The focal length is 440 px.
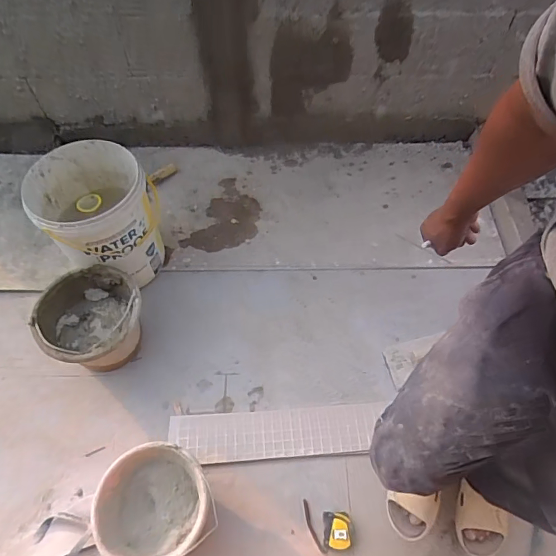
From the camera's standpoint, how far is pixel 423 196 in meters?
1.53

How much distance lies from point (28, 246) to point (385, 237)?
1.20 metres

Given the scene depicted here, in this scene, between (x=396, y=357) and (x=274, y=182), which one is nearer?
(x=396, y=357)

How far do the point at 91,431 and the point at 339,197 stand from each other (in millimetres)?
1088

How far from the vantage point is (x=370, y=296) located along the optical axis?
1.41 meters

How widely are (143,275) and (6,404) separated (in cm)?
50.4

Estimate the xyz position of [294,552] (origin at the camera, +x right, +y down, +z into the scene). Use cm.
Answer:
(3.8, 63.5, 100.9)

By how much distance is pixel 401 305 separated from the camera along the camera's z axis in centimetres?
139.9

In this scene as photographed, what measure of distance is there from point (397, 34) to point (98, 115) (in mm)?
1058

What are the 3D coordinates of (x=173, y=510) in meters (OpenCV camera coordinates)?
(-0.236, 0.524, 0.983)

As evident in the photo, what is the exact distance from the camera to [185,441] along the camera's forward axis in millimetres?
1105

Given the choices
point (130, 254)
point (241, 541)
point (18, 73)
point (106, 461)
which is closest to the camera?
point (241, 541)

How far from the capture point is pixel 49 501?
106.0 centimetres

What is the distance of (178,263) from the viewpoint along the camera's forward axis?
1407mm

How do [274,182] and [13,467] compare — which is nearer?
[13,467]

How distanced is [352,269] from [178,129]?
0.86 m

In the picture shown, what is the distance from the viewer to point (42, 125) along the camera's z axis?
157.1 cm

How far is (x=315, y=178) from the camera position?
64.87 inches

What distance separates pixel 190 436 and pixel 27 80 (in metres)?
1.26

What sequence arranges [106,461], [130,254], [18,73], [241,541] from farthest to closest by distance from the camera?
[18,73]
[130,254]
[106,461]
[241,541]

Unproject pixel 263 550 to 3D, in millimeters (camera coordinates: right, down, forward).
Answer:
(-34, 628, 1007)

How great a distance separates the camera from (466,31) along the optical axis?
1304mm
